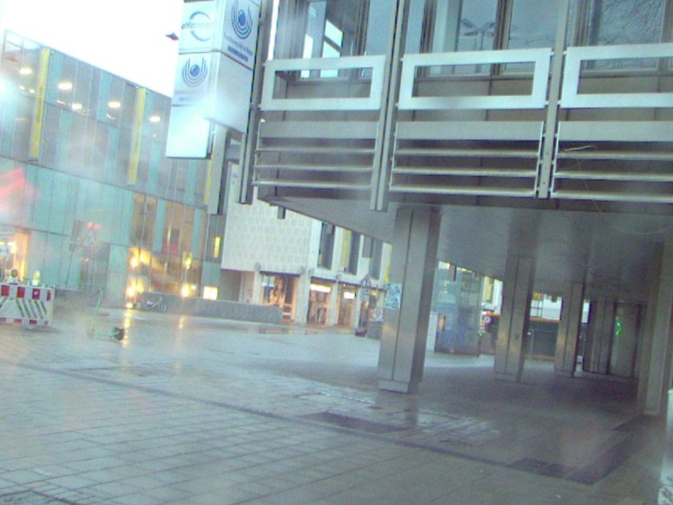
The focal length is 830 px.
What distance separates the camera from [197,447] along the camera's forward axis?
750 centimetres

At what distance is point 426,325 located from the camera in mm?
14388

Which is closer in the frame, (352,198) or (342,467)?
(342,467)

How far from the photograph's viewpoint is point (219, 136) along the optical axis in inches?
646

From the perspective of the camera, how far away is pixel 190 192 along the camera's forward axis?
75.6 metres

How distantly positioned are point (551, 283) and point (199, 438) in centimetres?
2385

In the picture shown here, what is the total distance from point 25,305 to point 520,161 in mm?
12658

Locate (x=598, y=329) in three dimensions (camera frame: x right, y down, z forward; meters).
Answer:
(10.73, 3.06, 34.40)

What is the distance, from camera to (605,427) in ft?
40.8

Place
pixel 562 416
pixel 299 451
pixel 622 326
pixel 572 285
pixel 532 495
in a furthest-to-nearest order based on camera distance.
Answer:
pixel 622 326, pixel 572 285, pixel 562 416, pixel 299 451, pixel 532 495

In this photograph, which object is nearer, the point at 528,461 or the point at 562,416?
the point at 528,461

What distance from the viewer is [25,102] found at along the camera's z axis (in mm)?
59334

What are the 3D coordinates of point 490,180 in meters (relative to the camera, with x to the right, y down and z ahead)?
(2.42, -1.08, 13.38)

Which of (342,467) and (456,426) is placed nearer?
(342,467)

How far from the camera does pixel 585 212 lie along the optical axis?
1287cm

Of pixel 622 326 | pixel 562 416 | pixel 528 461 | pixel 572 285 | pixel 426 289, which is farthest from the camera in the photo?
pixel 622 326

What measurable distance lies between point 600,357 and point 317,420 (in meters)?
26.7

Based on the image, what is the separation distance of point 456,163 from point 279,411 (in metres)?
5.23

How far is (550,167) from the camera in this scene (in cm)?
1194

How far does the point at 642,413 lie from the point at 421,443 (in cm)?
743

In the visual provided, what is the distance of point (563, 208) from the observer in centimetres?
1282

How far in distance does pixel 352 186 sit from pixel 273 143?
7.32 feet

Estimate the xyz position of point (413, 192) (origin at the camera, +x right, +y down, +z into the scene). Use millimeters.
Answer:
(1153, -856, 12746)
